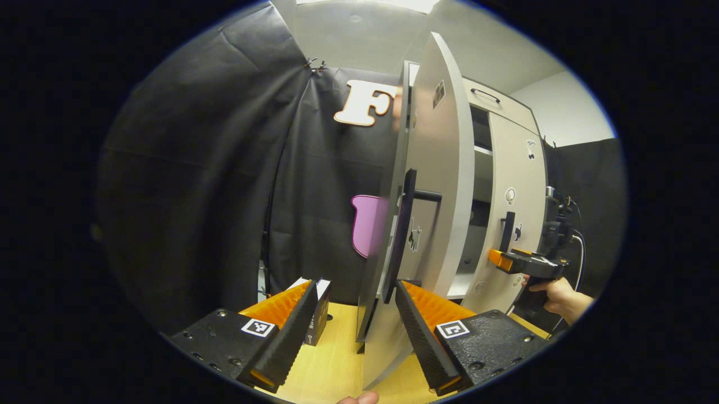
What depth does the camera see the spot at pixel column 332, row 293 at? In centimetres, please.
71.9 centimetres
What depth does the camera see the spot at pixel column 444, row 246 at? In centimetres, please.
12.9 centimetres
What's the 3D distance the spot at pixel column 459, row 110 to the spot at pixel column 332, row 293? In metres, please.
0.841 metres
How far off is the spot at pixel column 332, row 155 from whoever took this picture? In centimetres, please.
69.9 centimetres
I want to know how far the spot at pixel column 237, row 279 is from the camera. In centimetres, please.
50.4 centimetres
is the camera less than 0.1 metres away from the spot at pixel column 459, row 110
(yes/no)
no
